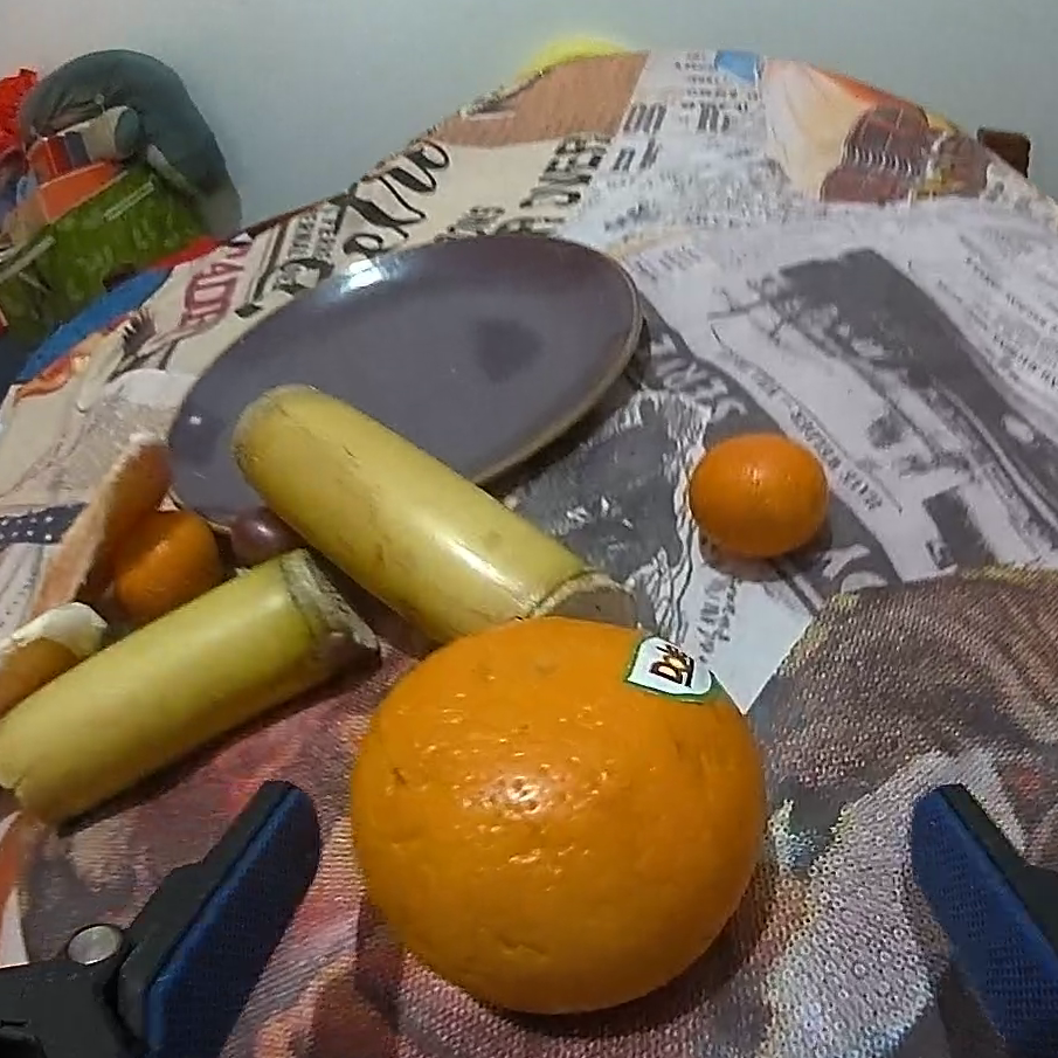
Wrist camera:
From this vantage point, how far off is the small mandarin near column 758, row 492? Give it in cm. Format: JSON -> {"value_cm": 16.4}
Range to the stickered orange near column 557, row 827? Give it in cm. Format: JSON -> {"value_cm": 8.7}
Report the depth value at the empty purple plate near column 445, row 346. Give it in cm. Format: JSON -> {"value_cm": 27.7}
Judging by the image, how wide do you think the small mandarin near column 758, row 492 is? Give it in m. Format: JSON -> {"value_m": 0.034}
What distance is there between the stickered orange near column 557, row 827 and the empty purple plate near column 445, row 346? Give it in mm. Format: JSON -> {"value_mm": 238}
